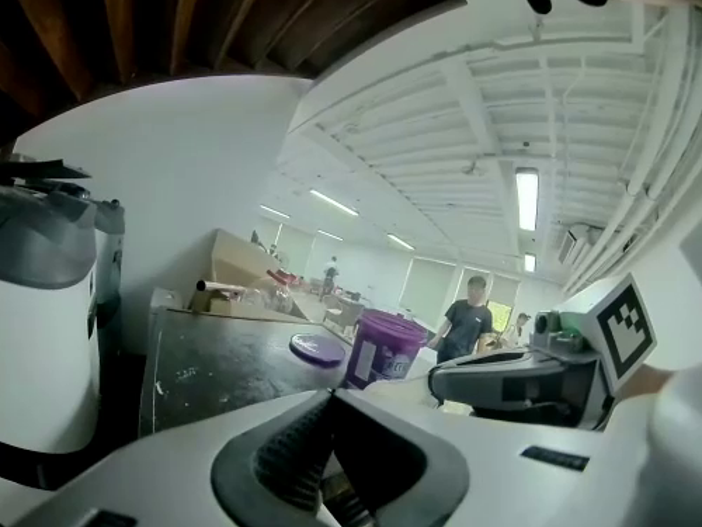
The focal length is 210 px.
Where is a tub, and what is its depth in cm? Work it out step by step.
Pixel: (383, 345)
Edges: (353, 345), (413, 360)
Size in the image = √((413 - 353)² + (360 - 345)²) = 62 px
Physical size ≈ 13.4 cm
Distance from the camera = focal length × physical size / size in the image = 210 × 13.4 / 62 = 45.4 cm
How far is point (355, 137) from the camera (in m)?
2.17
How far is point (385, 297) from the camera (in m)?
4.59
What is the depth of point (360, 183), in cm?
332.5
